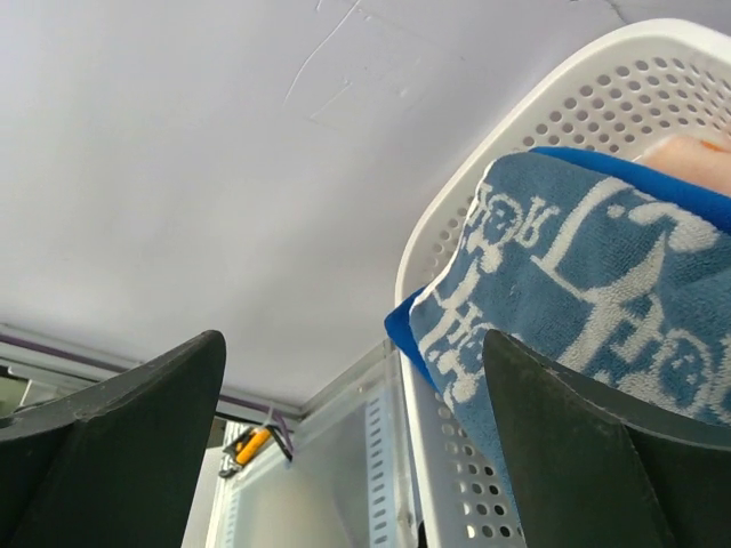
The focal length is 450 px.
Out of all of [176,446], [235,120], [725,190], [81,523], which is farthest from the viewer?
[235,120]

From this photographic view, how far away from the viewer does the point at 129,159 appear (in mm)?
335

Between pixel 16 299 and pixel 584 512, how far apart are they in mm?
535

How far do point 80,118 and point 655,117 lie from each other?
1.252 ft

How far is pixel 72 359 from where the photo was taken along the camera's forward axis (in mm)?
497

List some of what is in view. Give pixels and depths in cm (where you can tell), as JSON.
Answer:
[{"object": "basket", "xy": [514, 125], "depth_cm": 31.0}, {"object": "lettered teal towel", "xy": [570, 284]}]

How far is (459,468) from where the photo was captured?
0.841ft

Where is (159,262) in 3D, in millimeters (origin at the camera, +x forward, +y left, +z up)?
(414, 191, 15)

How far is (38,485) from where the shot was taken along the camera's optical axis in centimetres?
6.2

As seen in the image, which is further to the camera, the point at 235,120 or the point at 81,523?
the point at 235,120

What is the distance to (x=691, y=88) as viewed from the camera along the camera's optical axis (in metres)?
0.237

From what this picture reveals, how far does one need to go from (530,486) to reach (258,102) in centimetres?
28.6

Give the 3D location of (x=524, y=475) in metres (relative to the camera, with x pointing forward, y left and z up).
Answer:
(0.112, -0.040, -0.050)

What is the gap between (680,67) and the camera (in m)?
0.231

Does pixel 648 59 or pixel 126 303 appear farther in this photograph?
pixel 126 303

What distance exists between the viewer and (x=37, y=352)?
482 millimetres

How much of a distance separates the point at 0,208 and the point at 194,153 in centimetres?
17.7

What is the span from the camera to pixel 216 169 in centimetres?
34.5
